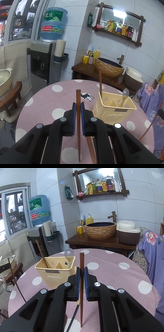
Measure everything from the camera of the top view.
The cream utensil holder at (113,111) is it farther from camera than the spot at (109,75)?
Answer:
No
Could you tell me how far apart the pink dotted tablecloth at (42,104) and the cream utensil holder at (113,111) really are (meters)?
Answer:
Around 0.313 m
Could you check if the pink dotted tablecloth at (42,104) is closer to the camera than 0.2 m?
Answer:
No
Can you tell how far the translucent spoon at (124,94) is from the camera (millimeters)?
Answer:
Around 270 mm
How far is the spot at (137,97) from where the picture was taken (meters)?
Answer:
Around 0.701 m
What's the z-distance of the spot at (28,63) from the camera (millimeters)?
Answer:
Around 783 mm
